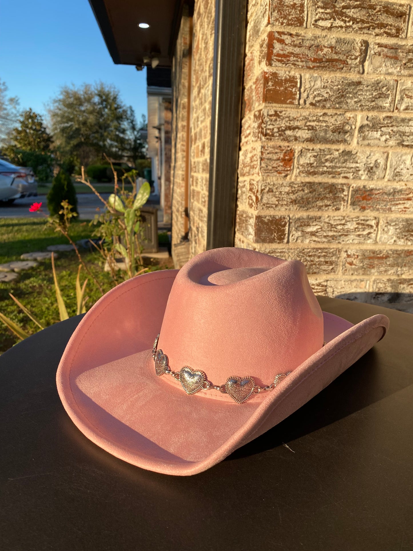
The pink cowboy hat seen at (202, 358) and the single brick seen at (314, 52) are 23.9 inches apart.
The surface at (406, 239) and the hat brim seen at (164, 407) are 26.5 inches apart.
The hat crown seen at (240, 316) and the surface at (272, 118) are 19.2 inches apart.
The surface at (242, 410) and the surface at (178, 437) are 3.0 inches apart.
For the single brick seen at (314, 52) versus the pink cowboy hat seen at (202, 358), the deeper object is the single brick.
Depth-wise, the surface at (406, 239) exceeds the hat brim seen at (164, 407) by 18.2 inches.
The hat crown seen at (240, 316) sits 20.4 inches from the camera.
